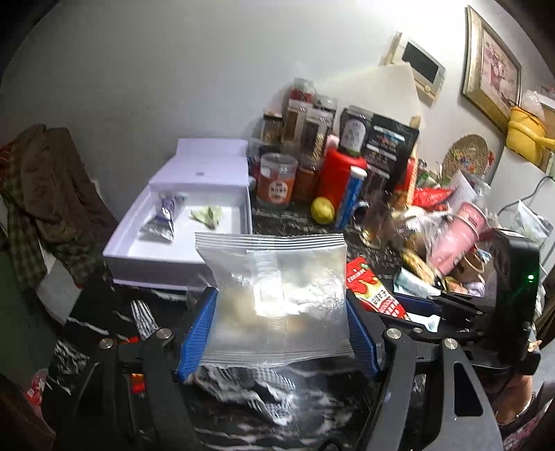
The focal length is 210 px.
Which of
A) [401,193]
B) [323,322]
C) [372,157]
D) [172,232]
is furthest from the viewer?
[372,157]

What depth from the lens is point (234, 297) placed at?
0.10 m

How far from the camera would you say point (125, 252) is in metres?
0.29

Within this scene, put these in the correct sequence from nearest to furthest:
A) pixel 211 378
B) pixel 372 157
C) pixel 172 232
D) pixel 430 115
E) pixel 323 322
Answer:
pixel 323 322
pixel 211 378
pixel 172 232
pixel 372 157
pixel 430 115

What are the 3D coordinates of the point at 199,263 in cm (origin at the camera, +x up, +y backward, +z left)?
(-3.7, -25.7, 9.8)

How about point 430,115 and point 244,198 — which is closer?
point 244,198

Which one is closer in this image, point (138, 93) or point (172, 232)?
point (172, 232)

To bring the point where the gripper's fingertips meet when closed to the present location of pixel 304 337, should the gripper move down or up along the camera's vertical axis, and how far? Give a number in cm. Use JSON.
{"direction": "down", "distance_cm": 2.0}

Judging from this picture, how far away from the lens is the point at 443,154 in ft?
2.01

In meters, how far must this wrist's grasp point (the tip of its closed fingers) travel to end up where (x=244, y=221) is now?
0.30

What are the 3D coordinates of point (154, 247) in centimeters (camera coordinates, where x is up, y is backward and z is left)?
(-2.2, -33.1, 21.6)

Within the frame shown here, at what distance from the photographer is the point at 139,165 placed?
641 mm

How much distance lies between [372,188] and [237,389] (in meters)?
0.51

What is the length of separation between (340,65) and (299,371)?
725 mm

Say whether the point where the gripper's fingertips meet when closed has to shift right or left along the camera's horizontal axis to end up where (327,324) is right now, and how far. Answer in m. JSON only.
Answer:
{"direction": "right", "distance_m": 0.028}

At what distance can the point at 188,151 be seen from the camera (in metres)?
0.58

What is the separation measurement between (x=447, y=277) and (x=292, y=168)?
1.396 ft

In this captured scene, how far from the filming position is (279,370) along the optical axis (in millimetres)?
217

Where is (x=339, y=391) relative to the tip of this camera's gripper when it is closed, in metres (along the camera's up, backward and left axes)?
(-0.157, -0.069, -0.077)

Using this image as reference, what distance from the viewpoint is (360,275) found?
0.663ft

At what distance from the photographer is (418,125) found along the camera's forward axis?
37.1cm

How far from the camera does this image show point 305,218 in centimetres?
48.8

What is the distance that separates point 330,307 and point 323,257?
0.03 metres

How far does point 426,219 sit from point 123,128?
0.94 meters

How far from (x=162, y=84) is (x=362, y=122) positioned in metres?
0.60

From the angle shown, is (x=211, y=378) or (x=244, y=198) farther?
(x=244, y=198)

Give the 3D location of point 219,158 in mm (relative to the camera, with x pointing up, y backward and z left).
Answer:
(211, -552, 160)
